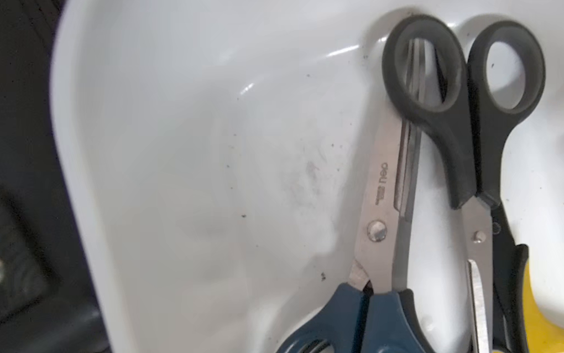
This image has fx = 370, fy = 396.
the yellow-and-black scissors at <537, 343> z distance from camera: 0.111 meters
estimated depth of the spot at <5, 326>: 0.096 meters
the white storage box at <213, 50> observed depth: 0.138 meters
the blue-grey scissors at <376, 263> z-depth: 0.121 meters
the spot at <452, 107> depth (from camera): 0.124 meters
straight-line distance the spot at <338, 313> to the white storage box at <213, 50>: 0.090 meters
